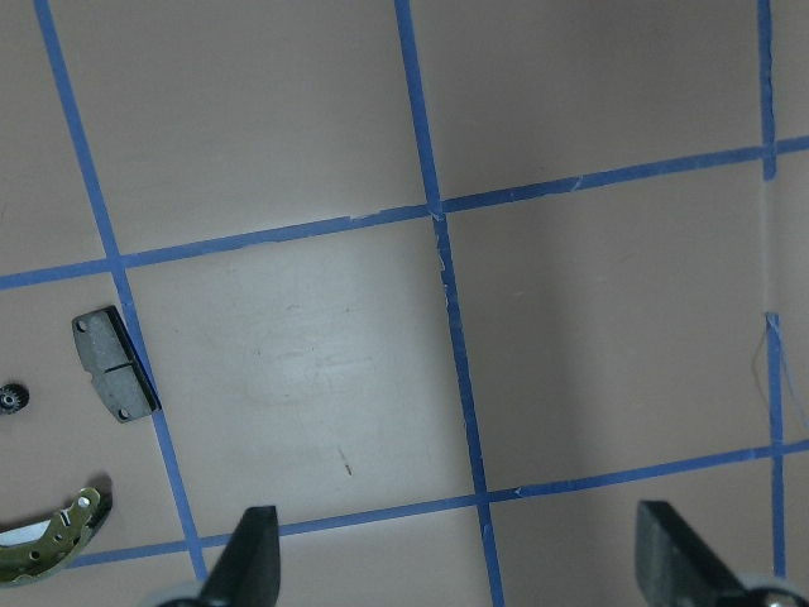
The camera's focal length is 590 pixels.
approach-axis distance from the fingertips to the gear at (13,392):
28.1 cm
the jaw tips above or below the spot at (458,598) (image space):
Above
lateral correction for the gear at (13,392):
Left
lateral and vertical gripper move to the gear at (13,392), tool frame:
Left 31.6 cm / down 4.1 cm
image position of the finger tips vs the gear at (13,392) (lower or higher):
Lower
